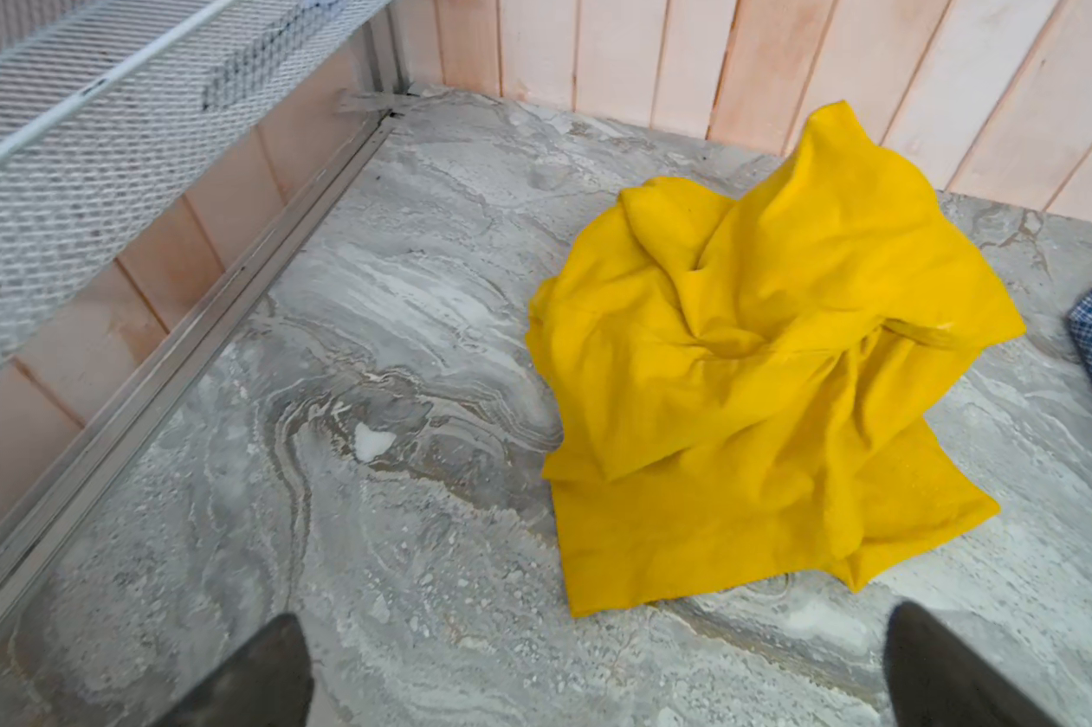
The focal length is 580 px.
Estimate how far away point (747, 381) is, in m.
0.232
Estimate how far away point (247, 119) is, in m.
0.230
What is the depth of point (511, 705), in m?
0.228
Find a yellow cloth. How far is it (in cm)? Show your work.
Location: (752, 337)
Endpoints: (548, 382), (1022, 326)
Span in pixels = sqrt((1022 - 548)^2 + (382 - 326)^2) = 477 px
True span: about 20.9 cm
Depth = focal length * true span / span in pixels = 580 * 20.9 / 477 = 25.4 cm
